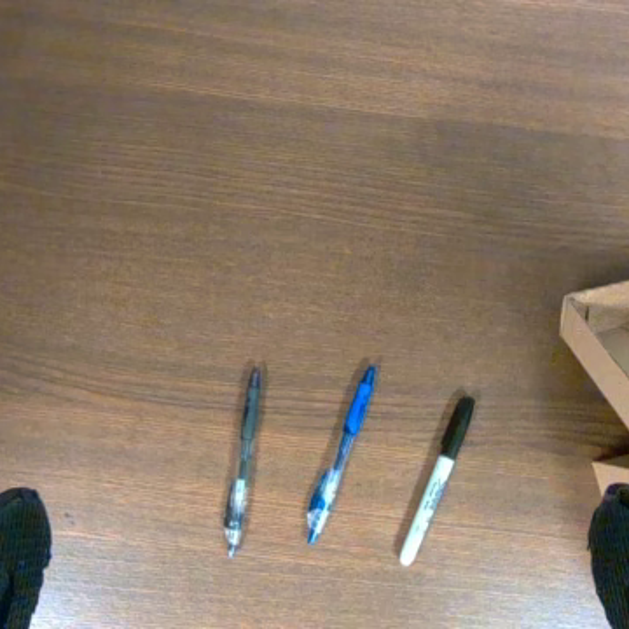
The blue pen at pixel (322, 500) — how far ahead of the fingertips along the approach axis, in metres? approx. 0.259 metres
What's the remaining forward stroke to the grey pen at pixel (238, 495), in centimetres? approx. 26.2 centimetres
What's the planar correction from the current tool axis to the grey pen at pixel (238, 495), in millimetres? left 68 millimetres, then down 246 millimetres
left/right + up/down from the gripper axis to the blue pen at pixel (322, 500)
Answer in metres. left 0.004 metres, then down 0.248 metres
